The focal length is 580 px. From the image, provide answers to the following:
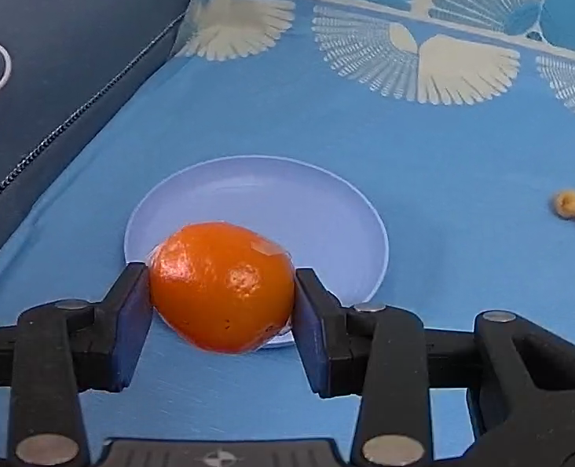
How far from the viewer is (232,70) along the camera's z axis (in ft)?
2.209

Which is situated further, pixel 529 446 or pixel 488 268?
pixel 488 268

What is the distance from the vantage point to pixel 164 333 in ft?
1.314

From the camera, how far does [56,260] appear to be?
0.432m

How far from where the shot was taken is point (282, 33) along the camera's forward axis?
72.8cm

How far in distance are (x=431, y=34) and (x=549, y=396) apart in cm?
71.4

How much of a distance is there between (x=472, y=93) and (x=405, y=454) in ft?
2.122

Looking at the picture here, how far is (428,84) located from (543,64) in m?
0.174

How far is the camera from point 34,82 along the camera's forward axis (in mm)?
456

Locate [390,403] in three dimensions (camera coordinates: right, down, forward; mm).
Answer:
(14, 22, 74)

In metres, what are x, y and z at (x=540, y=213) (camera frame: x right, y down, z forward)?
(0.234, -0.011, 0.509)

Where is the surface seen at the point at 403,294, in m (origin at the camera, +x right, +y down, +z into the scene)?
(0.088, 0.048, 0.441)

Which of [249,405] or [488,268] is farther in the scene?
[488,268]

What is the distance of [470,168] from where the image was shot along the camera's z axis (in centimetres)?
55.5

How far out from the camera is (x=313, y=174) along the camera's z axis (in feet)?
1.655

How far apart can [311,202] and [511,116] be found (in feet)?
0.921

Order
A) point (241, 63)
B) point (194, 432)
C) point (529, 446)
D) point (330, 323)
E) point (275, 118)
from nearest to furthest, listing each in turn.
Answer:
1. point (529, 446)
2. point (330, 323)
3. point (194, 432)
4. point (275, 118)
5. point (241, 63)

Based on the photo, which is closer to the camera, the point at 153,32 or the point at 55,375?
the point at 55,375

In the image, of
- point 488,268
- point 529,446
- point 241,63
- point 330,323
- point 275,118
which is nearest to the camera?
point 529,446

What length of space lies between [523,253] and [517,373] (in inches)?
16.84

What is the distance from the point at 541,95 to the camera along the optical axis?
0.649 metres

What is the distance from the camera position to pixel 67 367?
0.077m

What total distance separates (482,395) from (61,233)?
0.423m
